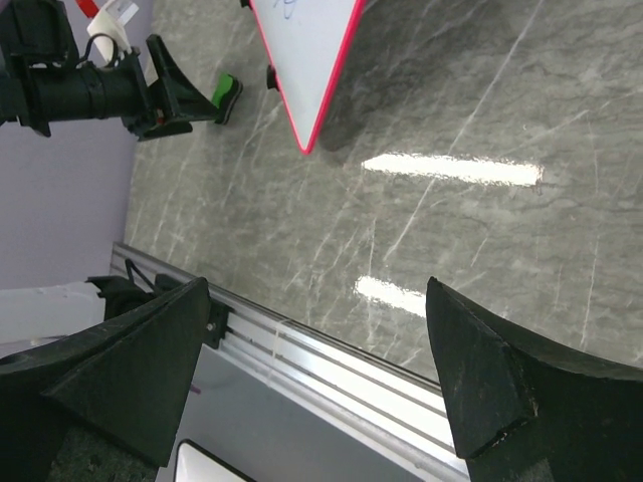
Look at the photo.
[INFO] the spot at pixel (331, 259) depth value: 18.6 inches
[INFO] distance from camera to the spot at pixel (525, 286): 13.4 inches
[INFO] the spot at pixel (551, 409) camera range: 2.5 inches
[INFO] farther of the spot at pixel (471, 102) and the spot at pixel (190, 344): The spot at pixel (471, 102)
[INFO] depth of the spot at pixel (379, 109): 17.2 inches
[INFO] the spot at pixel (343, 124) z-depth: 18.4 inches
